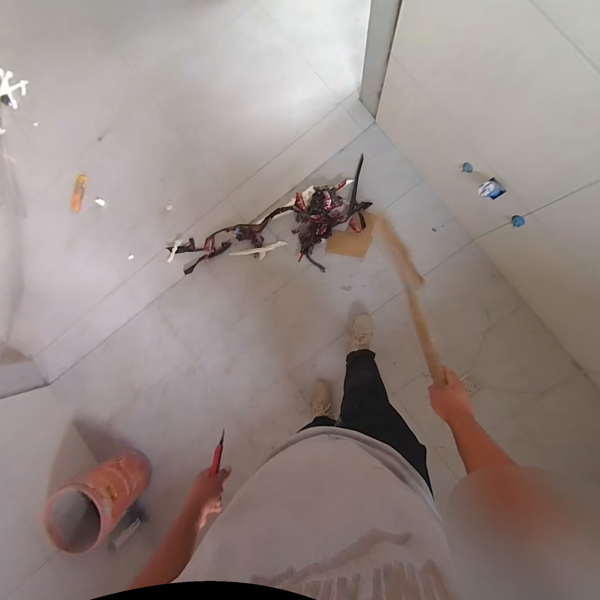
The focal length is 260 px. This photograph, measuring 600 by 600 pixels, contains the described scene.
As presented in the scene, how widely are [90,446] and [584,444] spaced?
257.8 cm

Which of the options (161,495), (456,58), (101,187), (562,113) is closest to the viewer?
(562,113)

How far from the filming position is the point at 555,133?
78.2cm

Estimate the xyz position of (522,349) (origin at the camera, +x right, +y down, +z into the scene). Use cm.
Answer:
(111.6, 24.8, 132.3)

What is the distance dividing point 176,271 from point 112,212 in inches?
23.39

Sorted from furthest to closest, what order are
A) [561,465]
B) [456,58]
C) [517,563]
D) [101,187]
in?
1. [101,187]
2. [561,465]
3. [456,58]
4. [517,563]

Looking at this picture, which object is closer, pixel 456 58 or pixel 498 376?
pixel 456 58

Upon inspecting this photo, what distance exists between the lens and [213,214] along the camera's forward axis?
60.17 inches

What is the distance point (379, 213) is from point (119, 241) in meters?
1.543

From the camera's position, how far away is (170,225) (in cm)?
161.0

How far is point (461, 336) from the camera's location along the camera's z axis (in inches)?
53.98

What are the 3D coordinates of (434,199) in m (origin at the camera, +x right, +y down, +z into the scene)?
(0.666, -0.494, 1.302)

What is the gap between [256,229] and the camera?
1.450 m

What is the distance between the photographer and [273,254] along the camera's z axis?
4.865 feet

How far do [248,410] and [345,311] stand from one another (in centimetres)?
81.1

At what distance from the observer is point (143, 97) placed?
5.228 feet

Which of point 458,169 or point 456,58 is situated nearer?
point 456,58

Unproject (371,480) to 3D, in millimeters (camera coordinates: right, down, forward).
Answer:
(102, 257, 376)

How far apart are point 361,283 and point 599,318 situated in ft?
3.657

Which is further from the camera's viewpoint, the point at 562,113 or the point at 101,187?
the point at 101,187

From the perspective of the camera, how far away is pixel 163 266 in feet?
5.138

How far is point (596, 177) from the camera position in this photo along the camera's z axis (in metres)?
0.734

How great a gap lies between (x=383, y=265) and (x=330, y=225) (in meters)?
0.347
